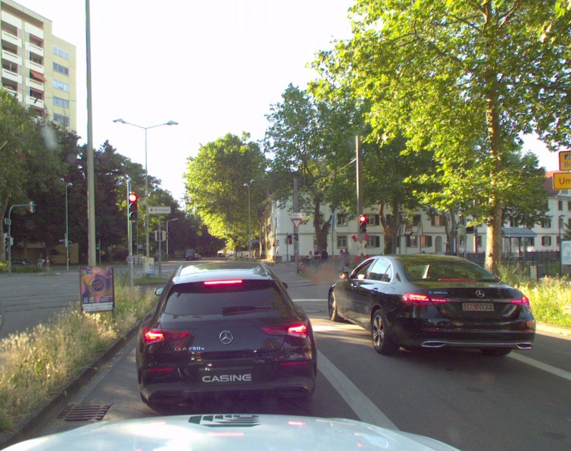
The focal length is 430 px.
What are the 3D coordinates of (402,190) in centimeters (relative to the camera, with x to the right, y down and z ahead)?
(970, -290, 3986)

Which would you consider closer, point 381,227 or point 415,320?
point 415,320

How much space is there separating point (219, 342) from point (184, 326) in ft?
1.14

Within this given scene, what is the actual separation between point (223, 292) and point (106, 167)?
193ft

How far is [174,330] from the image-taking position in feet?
12.0

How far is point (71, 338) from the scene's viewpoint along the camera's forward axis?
5.42 metres

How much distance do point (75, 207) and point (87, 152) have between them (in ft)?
165

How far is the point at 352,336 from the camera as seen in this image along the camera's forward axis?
7.59m

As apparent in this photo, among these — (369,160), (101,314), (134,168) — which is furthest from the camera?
(134,168)

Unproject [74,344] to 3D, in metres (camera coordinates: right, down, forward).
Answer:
(-2.88, 1.58, 5.36)

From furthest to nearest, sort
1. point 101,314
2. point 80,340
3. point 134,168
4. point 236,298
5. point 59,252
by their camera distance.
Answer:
point 134,168
point 59,252
point 101,314
point 80,340
point 236,298

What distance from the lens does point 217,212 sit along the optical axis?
63.8m

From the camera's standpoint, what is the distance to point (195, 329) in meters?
3.62

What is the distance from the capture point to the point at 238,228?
6503 centimetres

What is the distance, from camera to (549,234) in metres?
78.0

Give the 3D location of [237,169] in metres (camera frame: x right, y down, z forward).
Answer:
(-7.51, -7.96, 61.93)

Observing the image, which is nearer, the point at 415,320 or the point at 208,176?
the point at 415,320

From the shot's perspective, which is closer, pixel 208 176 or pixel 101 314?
pixel 101 314

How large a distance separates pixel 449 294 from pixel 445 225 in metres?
63.8

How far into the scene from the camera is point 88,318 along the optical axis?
26.1 ft

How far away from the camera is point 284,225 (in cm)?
5947

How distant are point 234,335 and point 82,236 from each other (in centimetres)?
5683

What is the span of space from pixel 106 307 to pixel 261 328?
545 centimetres
